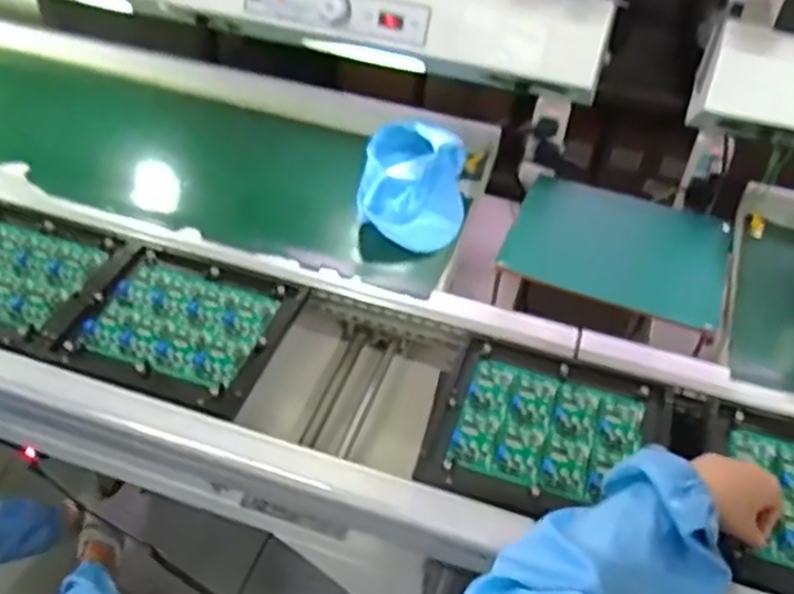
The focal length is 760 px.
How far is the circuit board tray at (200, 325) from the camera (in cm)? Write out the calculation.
Endpoints: (66, 363), (309, 293)
Real size: about 32.2 cm
Apparent size = sqrt((309 - 66)^2 + (363 - 293)^2) = 253 px
Depth = focal length * real size / apparent size = 760 * 32.2 / 253 = 96.7 cm
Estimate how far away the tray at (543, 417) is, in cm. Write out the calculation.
Endpoints: (447, 374), (667, 436)
Real size: about 26.6 cm
Apparent size = sqrt((667 - 447)^2 + (436 - 374)^2) = 229 px
Depth = focal length * real size / apparent size = 760 * 26.6 / 229 = 88.3 cm
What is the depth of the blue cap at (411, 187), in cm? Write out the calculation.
Endpoints: (412, 121), (412, 252)
Real size: about 19.5 cm
Apparent size = 252 - 121 = 131 px
Depth = focal length * real size / apparent size = 760 * 19.5 / 131 = 113.1 cm
